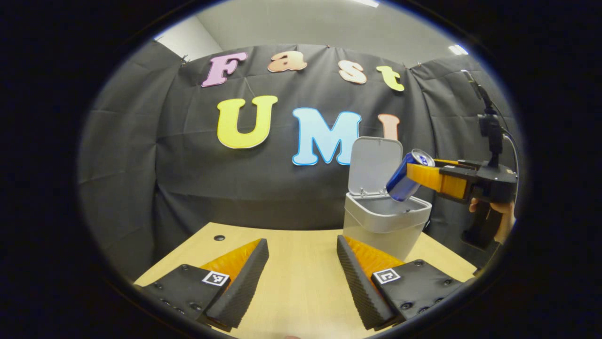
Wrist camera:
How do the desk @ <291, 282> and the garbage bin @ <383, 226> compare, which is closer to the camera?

the garbage bin

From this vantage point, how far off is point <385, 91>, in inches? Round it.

30in

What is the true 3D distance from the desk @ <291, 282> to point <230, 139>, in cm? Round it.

82cm

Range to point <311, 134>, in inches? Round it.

30in

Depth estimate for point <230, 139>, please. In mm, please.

746mm

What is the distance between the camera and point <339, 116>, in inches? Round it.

30in

